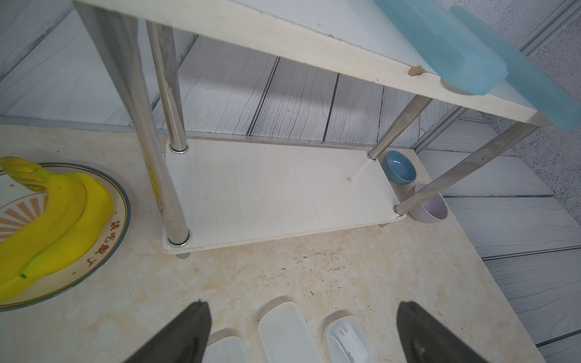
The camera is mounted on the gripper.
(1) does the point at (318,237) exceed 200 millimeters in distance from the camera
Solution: yes
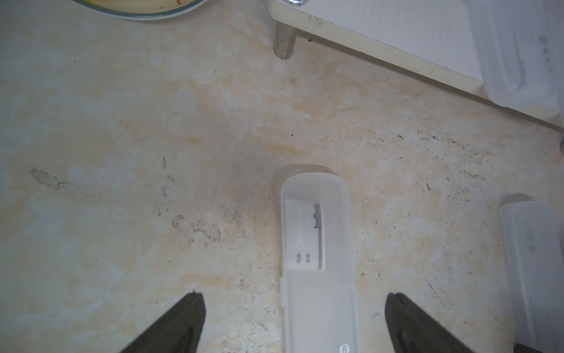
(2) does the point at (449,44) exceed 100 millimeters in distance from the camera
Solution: yes
